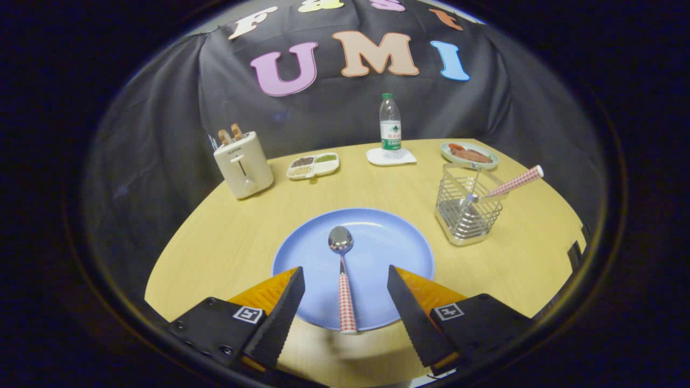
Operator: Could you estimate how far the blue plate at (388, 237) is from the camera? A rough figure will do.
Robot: 0.25m
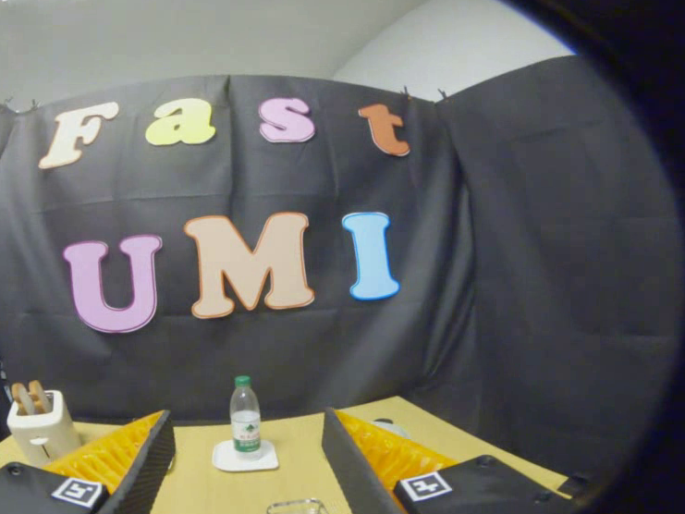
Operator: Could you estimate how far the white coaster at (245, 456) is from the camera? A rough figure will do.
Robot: 0.47m
